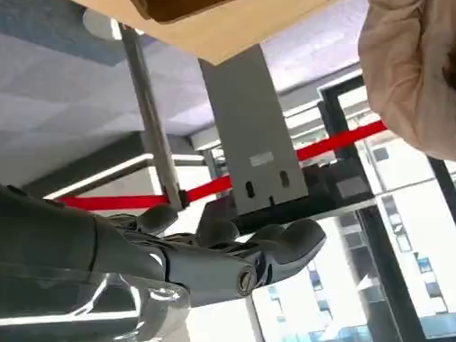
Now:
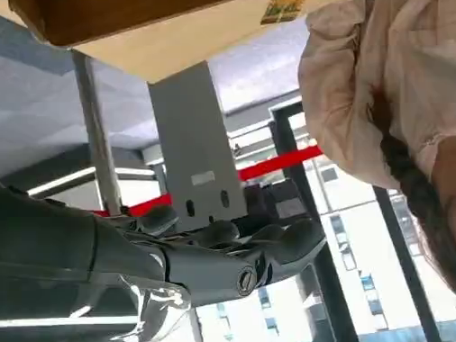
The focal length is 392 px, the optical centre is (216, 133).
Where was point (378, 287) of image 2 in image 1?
[435, 269]
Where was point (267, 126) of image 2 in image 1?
[315, 107]
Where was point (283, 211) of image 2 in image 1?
[345, 190]
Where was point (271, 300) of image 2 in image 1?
[323, 282]
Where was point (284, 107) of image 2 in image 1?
[332, 86]
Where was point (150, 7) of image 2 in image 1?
out of view
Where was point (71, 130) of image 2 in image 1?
[124, 119]
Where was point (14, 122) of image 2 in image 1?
[71, 114]
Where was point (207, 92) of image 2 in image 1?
[261, 73]
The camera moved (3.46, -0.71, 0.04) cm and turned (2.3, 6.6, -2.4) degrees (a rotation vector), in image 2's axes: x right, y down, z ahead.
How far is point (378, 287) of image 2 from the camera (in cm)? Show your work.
Match in image 1: (435, 269)
Lens distortion: small
Corrected for the turn = (435, 269) rotated by (-2.3, -6.6, 2.4) degrees = (376, 287)
Disparity in x = 376 − 378 = -2 px, too small to triangulate
Estimated depth ≈ 340.6 cm
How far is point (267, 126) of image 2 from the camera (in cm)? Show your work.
Match in image 1: (315, 107)
Lens distortion: small
Corrected for the turn = (315, 107) rotated by (-2.3, -6.6, 2.4) degrees = (269, 126)
Disparity in x = 269 − 267 = 2 px, too small to triangulate
Estimated depth ≈ 371.2 cm
